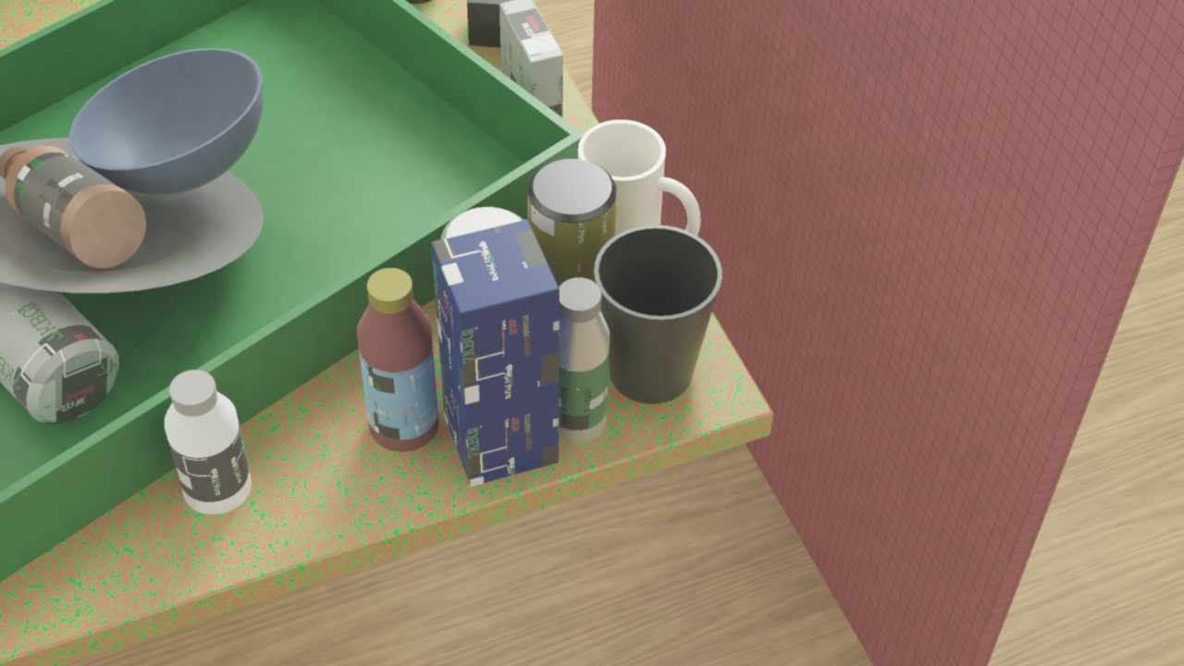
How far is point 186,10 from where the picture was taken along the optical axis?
1546 millimetres

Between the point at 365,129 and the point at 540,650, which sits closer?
the point at 365,129

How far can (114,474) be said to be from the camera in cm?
121.2

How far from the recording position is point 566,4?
283.8 centimetres

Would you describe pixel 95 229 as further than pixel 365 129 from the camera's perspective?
No

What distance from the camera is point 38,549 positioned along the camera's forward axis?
1201 mm

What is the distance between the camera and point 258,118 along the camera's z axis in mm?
1331

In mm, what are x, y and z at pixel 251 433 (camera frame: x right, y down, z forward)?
(-252, 74, 1279)

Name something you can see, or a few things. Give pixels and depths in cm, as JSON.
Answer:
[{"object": "bottle", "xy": [73, 204], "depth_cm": 123.9}]

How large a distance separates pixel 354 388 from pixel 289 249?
155 millimetres

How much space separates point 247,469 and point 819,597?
104.9cm

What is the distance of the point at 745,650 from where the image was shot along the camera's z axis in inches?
81.24

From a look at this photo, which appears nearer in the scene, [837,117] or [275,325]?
[275,325]

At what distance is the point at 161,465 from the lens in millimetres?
1244

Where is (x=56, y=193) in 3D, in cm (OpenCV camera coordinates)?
(-38.8, -10.1, 125.7)

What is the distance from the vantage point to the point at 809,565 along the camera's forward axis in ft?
7.03

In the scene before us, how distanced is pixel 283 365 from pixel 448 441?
134mm

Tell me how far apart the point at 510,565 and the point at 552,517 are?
88 millimetres
